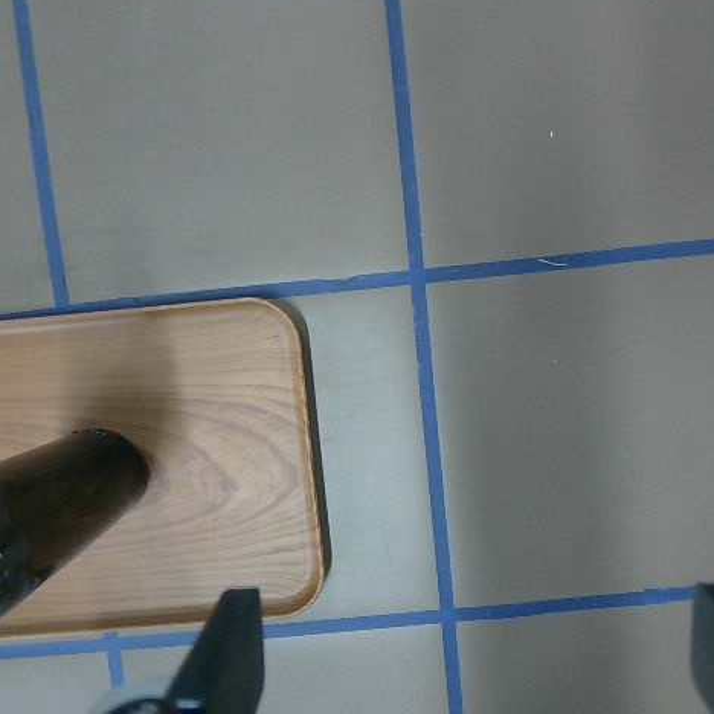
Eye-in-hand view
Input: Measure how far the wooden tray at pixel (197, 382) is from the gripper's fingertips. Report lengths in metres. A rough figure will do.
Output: The straight-line distance between the gripper tips and the wooden tray at pixel (197, 382) is 0.37 m.
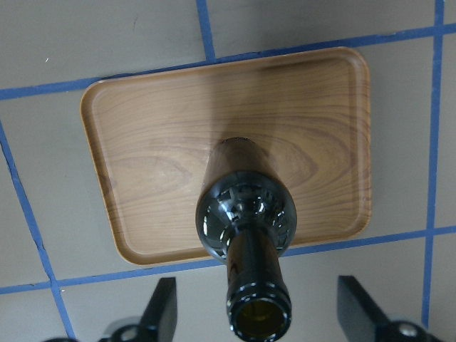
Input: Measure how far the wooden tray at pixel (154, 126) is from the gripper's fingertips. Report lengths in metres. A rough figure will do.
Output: The straight-line distance between the gripper tips and the wooden tray at pixel (154, 126) is 0.25 m.
